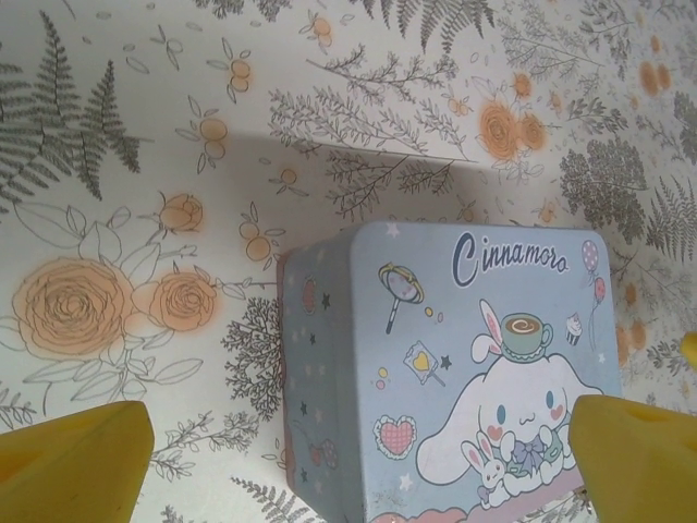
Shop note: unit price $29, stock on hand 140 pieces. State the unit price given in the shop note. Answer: The unit price is $29.
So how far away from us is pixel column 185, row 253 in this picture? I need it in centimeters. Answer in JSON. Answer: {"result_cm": 19.2}
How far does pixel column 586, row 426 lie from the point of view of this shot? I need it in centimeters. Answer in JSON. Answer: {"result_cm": 8.8}
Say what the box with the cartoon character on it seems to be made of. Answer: It seems to be made of painted metal.
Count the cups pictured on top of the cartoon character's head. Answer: There is one cup on the character's head.
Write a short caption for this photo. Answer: Cartoon-decorated box on a floral surface
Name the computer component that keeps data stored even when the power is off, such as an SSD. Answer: A storage drive
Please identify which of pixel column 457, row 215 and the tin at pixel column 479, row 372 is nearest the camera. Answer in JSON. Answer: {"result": "tin at pixel column 479, row 372"}
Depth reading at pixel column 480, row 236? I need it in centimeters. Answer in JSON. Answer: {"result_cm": 18.4}
